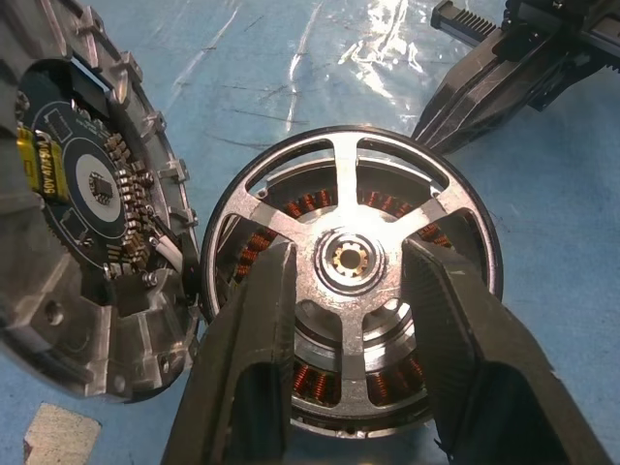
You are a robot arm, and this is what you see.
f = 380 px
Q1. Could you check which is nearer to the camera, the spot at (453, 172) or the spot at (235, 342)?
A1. The spot at (235, 342)

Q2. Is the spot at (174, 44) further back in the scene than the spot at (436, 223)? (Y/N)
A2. Y

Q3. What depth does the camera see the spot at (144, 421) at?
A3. Approximately 13.0 centimetres

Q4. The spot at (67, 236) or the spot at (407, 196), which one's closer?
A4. The spot at (67, 236)

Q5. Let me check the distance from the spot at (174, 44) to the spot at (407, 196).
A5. Approximately 22.0 centimetres

